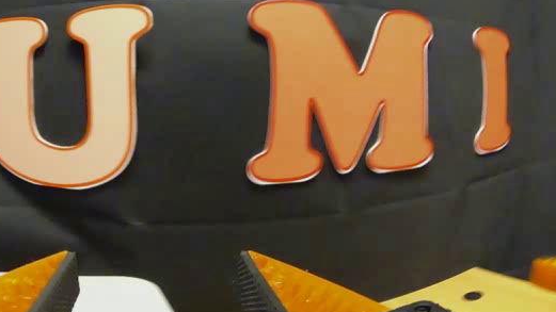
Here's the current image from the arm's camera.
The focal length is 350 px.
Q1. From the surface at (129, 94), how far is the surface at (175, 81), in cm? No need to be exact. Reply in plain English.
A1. 7 cm

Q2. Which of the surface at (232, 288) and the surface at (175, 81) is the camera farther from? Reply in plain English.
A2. The surface at (232, 288) is more distant.

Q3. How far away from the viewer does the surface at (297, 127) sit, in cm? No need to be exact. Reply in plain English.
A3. I'd say 55 cm.

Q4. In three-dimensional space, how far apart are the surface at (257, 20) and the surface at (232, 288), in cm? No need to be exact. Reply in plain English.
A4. Around 52 cm, point to point.

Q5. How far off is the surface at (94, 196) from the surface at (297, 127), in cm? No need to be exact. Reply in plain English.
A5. Looks like 34 cm.

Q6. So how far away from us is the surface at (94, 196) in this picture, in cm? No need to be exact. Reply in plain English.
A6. It's roughly 47 cm from the lens.

